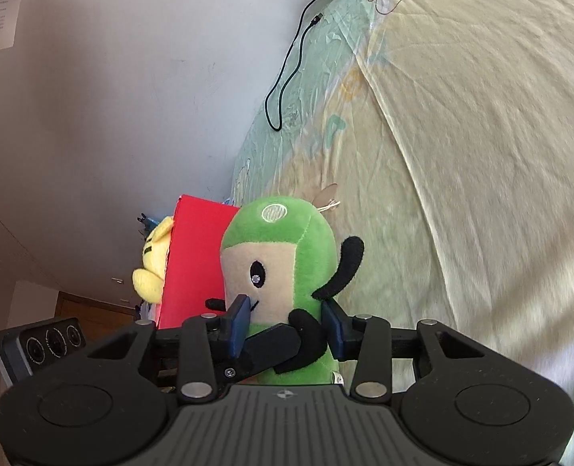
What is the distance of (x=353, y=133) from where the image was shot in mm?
246

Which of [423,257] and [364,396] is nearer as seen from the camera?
[364,396]

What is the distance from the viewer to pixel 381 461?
0.120ft

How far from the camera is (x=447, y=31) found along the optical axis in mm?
144

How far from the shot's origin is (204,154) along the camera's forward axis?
2.681ft

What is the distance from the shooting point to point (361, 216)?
21.3cm

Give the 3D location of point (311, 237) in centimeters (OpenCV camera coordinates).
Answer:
(1.1, 0.2, 13.7)

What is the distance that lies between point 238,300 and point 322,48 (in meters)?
0.376

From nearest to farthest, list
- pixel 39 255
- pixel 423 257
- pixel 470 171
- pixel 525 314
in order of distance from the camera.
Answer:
pixel 525 314
pixel 470 171
pixel 423 257
pixel 39 255

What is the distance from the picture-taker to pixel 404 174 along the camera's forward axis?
176 millimetres

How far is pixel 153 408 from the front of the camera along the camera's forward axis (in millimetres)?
47

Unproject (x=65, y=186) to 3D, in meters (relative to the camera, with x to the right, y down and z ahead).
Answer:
(-0.854, -0.177, 0.906)

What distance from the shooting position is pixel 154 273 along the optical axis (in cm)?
28.8

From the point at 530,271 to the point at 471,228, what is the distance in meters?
0.039

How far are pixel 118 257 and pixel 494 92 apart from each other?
67.04 inches

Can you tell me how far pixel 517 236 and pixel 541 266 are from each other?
1.8cm

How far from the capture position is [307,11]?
45.3 cm

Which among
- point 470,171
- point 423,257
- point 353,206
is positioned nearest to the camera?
point 470,171

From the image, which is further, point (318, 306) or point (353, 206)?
point (353, 206)

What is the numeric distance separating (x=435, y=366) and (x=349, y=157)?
20.9cm

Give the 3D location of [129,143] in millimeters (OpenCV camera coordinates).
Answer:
(-463, -263, 760)

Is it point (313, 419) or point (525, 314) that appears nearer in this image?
point (313, 419)

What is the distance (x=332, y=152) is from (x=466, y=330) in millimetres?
207
